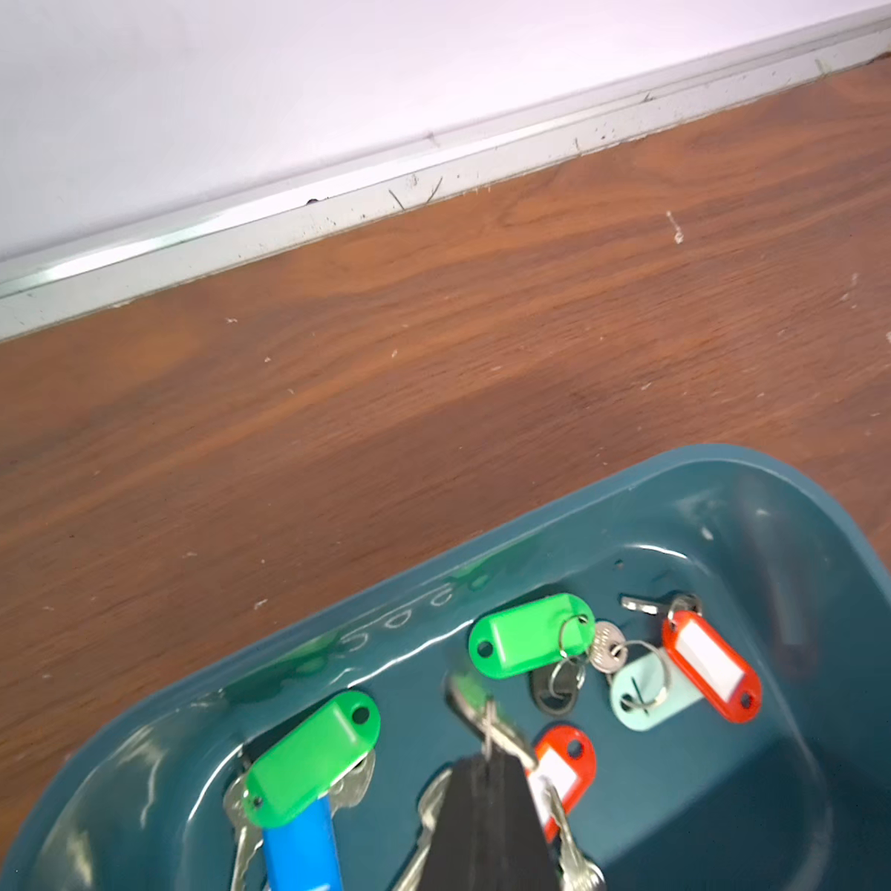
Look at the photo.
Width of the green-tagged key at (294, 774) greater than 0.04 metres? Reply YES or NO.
NO.
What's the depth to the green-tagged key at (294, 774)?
The green-tagged key at (294, 774) sits about 0.163 metres away.
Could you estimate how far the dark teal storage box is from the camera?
It's roughly 0.179 metres from the lens.
